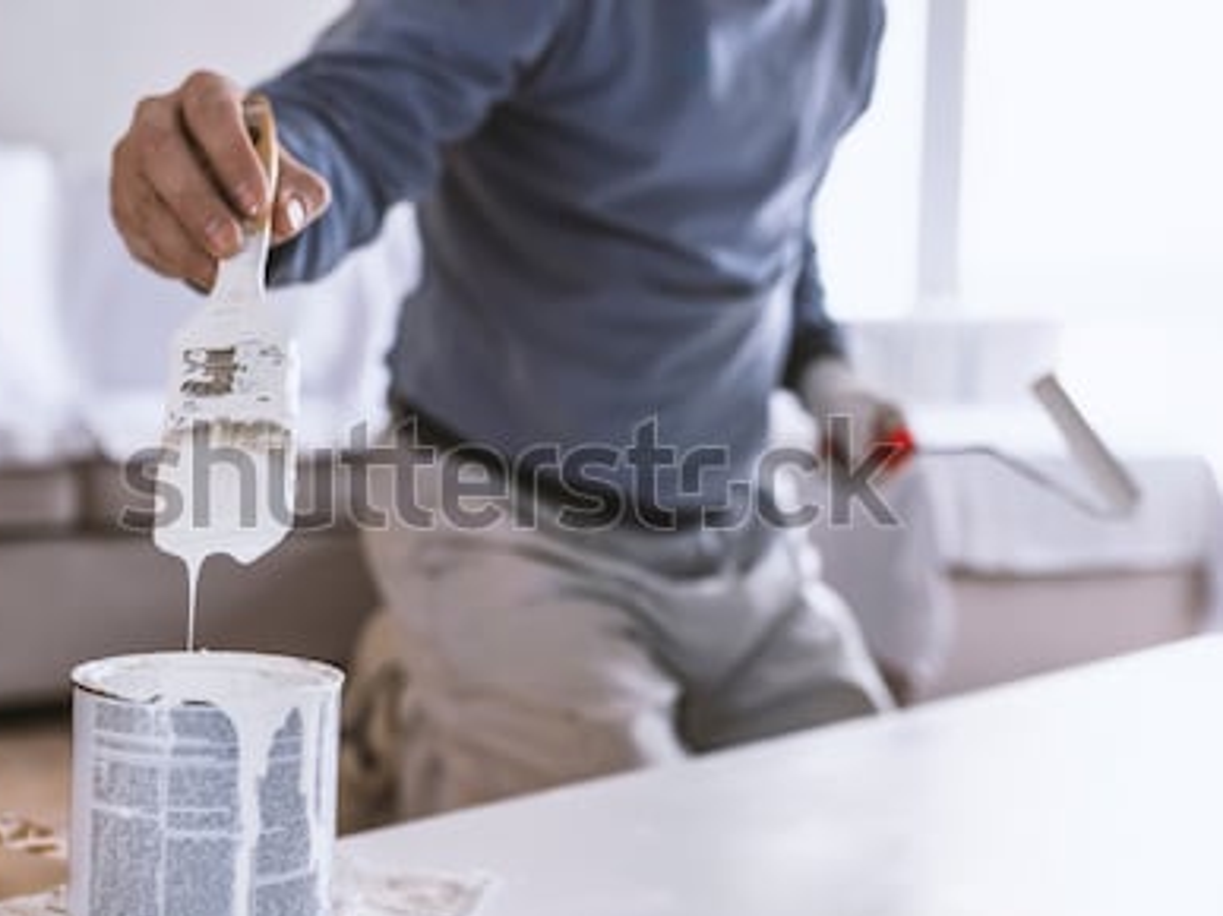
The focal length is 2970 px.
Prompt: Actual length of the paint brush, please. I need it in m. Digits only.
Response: 0.24

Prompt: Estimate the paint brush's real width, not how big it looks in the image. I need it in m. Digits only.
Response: 0.07

